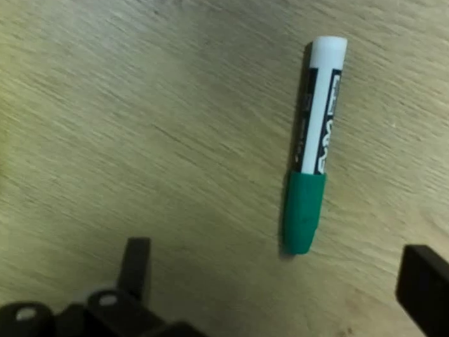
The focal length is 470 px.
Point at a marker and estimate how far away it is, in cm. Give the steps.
Position in the image: (305, 183)
Edges: (295, 253), (329, 36)
Apparent size = sqrt((329 - 295)^2 + (253 - 36)^2) = 220 px
Real size: about 13.0 cm
Depth = focal length * real size / apparent size = 470 * 13.0 / 220 = 27.8 cm
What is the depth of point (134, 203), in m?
0.294
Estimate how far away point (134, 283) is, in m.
0.128
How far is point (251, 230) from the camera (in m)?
0.304
